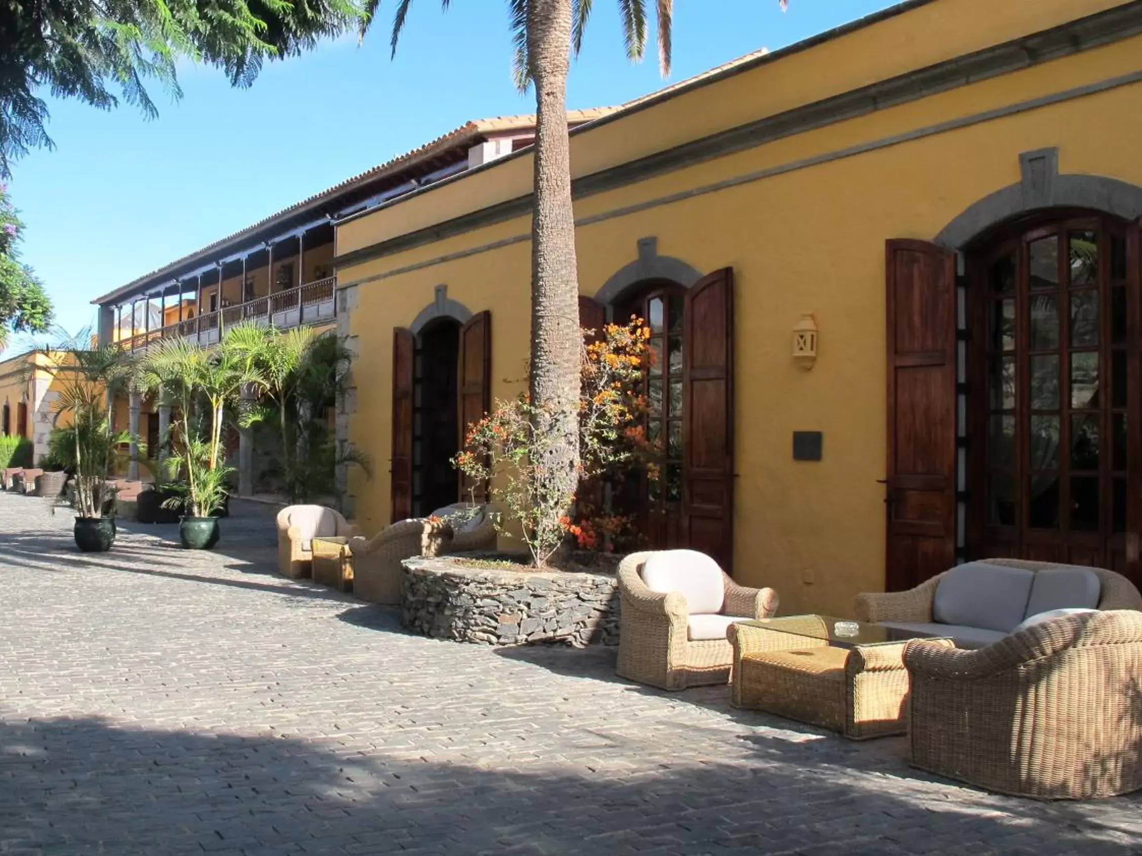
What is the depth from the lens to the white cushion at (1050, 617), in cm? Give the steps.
Edges: (1012, 631), (1096, 609)
True size across the line of sight ≈ 37.0 cm
Size in the image = √((1096 - 1012)² + (631 - 609)²) = 87 px
Focal length ≈ 1140 px
Distance = focal length × true size / size in the image = 1140 × 37.0 / 87 = 484.8 cm
